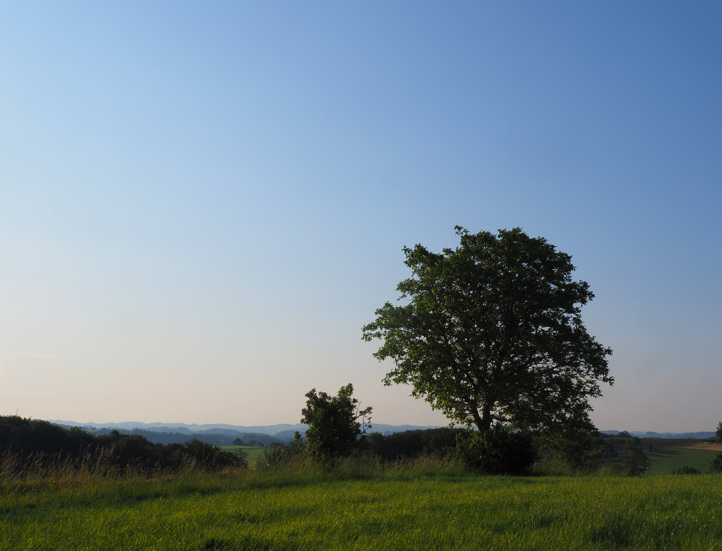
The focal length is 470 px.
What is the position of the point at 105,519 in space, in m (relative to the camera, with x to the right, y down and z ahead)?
(-4.67, 4.46, 8.53)

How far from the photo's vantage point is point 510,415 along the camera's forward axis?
78.0 ft

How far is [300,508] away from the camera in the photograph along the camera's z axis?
945 cm

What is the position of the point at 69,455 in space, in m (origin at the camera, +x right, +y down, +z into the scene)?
(-9.19, 5.68, 14.70)

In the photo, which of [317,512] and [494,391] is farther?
[494,391]

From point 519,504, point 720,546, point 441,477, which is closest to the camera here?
point 720,546

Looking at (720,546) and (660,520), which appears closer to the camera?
(720,546)

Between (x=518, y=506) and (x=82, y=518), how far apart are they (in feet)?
27.7

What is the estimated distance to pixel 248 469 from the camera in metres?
15.9

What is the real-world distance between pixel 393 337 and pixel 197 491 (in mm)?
14013

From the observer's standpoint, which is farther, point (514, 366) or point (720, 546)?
point (514, 366)

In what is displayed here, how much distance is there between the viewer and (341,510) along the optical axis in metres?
9.27

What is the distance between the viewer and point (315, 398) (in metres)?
21.4

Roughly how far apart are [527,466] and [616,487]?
833 cm

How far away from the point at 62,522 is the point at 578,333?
73.8 ft

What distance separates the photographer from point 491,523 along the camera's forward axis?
8.00 metres

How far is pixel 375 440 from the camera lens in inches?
2571

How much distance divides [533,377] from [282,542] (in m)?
18.7

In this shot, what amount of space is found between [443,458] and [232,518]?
48.9ft

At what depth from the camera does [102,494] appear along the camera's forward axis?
1159 centimetres

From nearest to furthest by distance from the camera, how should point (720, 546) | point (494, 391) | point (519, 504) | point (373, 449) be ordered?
point (720, 546) → point (519, 504) → point (494, 391) → point (373, 449)

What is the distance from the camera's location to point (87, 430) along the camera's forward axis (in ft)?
186

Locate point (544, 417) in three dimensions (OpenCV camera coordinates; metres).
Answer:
(9.17, 7.08, 23.28)
